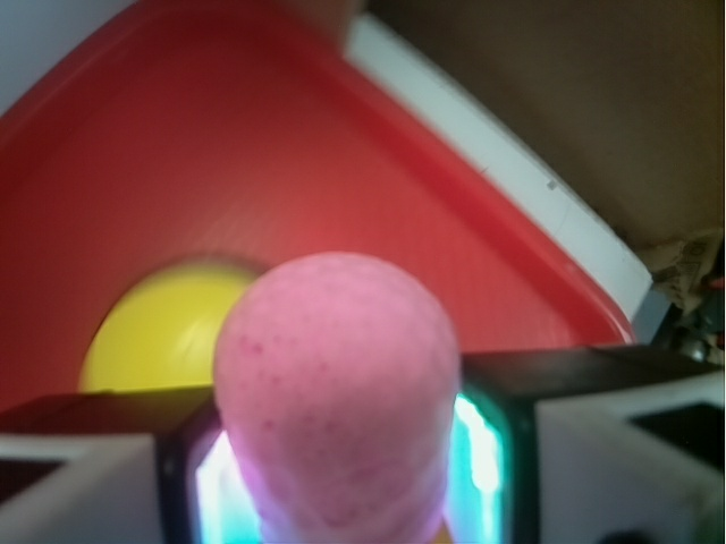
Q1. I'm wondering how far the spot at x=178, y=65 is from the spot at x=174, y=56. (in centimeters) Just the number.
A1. 0.5

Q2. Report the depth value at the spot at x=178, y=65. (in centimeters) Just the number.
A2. 15.7

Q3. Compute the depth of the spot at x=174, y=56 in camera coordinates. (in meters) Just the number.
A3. 0.157

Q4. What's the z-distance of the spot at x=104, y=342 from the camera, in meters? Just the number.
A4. 0.115

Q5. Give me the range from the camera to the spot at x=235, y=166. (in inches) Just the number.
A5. 6.2

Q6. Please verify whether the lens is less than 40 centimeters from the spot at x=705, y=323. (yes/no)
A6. yes

